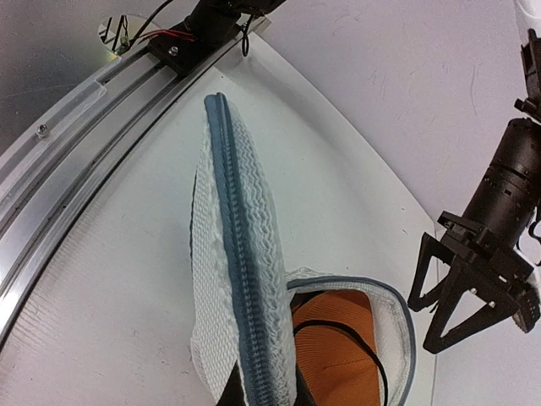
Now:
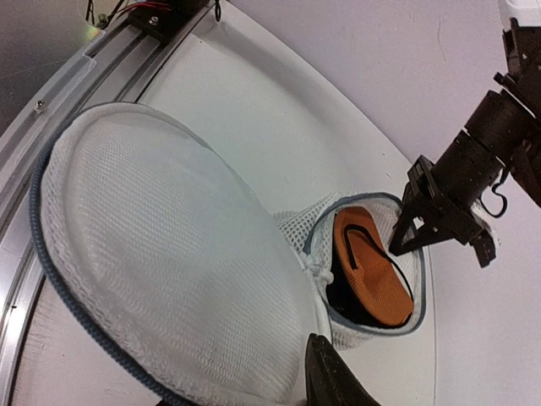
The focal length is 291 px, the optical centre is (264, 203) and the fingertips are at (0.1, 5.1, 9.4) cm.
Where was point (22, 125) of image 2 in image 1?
[22, 147]
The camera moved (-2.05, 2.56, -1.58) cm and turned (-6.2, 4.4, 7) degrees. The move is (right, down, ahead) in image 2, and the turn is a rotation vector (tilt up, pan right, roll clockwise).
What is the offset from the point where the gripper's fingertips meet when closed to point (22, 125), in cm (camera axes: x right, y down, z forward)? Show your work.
In image 1: (22, 147)
Lens distortion: too large to triangulate
Estimated depth ≈ 18.5 cm
Right of the camera ≈ -21.1 cm
Down from the camera ≈ -6.8 cm
Offset = (right, down, depth) − fingertips = (-21.1, -6.8, 18.5) − (0.1, 5.1, 9.4) = (-21.2, -11.9, 9.1) cm
Between the fingers? no
